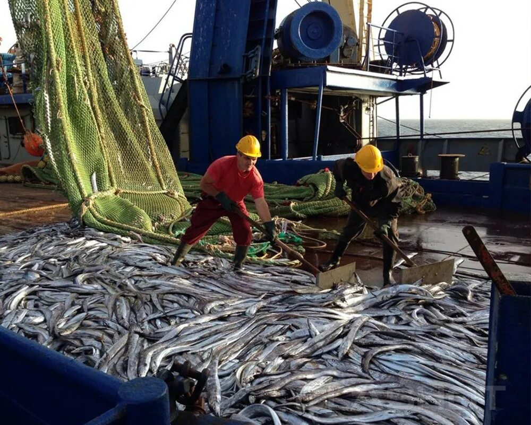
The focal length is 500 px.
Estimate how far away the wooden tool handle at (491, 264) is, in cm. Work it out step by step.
Endpoints: (464, 226), (509, 295)
Actual size ≈ 30.8 cm
Size in the image = sqrt((509 - 464)^2 + (295 - 226)^2) = 82 px
Depth = focal length * actual size / size in the image = 500 * 30.8 / 82 = 187.8 cm
